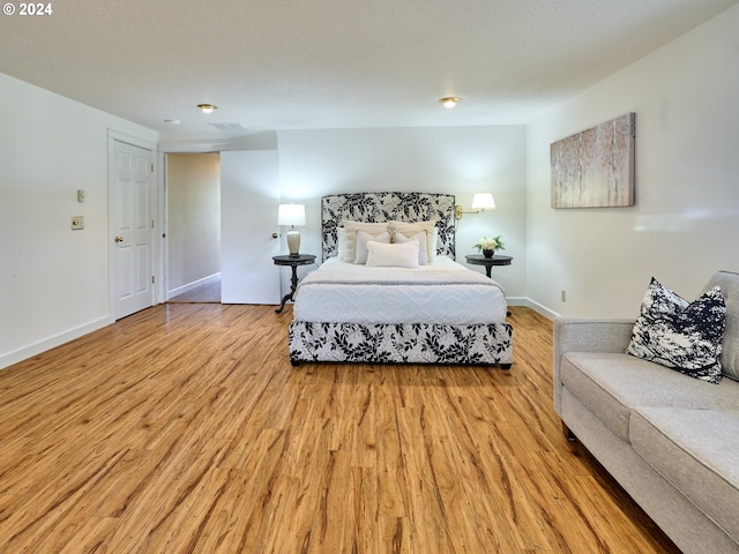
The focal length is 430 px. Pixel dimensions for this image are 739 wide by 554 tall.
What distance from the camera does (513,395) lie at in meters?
2.84

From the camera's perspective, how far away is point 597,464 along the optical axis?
204 cm

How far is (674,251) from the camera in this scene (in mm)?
2822

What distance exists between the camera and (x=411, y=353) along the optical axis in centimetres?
335

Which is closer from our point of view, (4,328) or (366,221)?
(4,328)

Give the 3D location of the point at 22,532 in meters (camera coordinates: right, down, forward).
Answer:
(-1.27, 0.94, 1.59)

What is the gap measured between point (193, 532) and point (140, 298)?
451 cm

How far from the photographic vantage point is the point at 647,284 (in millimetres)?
3094

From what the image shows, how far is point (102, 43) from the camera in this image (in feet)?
9.10

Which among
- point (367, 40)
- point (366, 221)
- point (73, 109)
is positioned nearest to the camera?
point (367, 40)

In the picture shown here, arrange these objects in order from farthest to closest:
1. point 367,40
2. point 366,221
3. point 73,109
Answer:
point 366,221 > point 73,109 > point 367,40

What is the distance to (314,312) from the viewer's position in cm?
334

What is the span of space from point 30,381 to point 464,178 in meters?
4.85

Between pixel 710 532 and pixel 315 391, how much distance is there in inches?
84.6

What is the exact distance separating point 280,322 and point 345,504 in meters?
3.26

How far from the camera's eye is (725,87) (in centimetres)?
241

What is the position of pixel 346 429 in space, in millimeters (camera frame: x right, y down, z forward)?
(-124, 843, 2383)

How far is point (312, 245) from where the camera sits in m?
5.73

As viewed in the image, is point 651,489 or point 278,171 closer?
point 651,489

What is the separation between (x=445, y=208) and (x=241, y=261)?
2764 mm

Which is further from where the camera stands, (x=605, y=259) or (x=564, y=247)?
(x=564, y=247)

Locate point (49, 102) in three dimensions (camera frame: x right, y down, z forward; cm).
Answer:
(-283, -154, 382)

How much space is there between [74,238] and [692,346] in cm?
488
